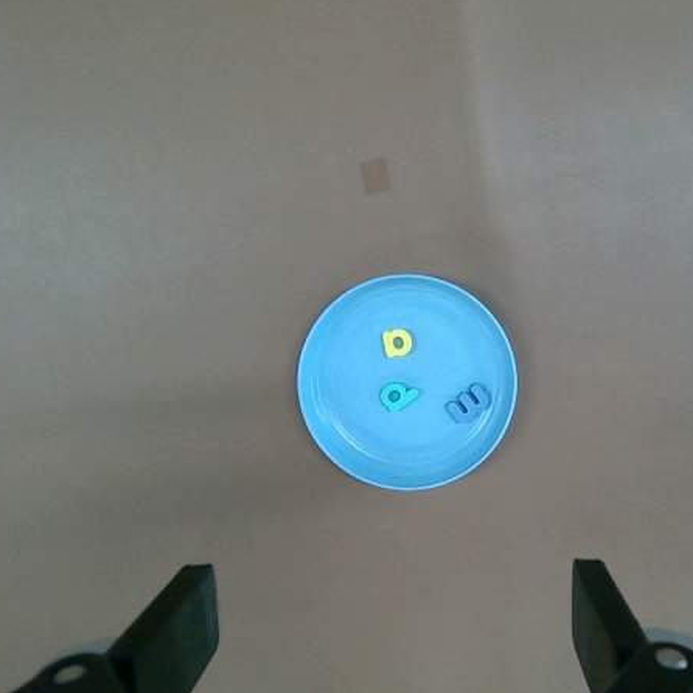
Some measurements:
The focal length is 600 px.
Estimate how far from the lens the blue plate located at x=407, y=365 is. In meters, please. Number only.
0.561

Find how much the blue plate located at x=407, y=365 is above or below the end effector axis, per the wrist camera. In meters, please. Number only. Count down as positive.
-0.008

